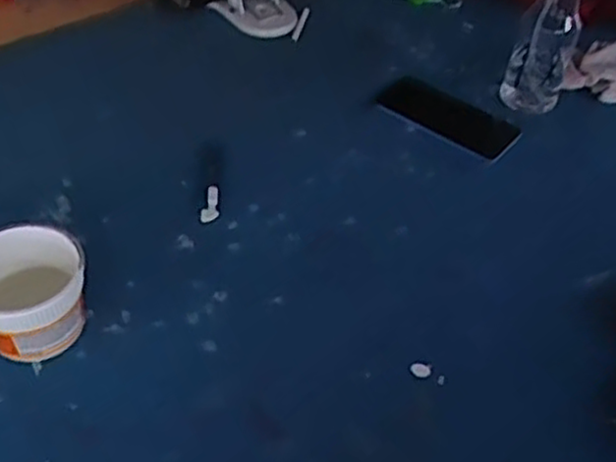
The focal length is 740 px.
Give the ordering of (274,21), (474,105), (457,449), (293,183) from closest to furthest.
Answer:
(457,449) → (293,183) → (474,105) → (274,21)

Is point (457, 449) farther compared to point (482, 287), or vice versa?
point (482, 287)

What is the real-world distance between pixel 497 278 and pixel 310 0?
53.5 cm

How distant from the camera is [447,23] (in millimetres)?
1009

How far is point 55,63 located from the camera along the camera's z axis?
901 mm

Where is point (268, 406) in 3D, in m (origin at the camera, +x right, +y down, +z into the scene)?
(-0.031, 0.139, 0.583)

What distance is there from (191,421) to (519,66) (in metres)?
0.574

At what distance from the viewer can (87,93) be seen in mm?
870

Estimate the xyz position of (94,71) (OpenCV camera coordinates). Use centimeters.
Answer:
(-26.1, -19.5, 90.2)

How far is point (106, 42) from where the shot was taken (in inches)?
37.03

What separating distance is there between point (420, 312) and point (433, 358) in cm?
4.7

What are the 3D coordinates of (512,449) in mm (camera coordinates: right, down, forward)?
(156, 167, 562)

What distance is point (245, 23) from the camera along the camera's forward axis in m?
0.993

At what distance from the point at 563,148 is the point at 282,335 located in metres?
0.399

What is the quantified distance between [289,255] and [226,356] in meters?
0.131

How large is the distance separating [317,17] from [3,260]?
0.584 m

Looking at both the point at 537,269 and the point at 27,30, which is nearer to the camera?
the point at 537,269

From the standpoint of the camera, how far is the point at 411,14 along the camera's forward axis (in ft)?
3.380

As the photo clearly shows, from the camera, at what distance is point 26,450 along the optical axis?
545 mm

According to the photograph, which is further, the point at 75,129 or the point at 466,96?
the point at 466,96

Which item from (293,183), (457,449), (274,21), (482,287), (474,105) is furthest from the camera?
(274,21)

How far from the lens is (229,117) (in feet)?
2.780

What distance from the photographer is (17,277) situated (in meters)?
0.580
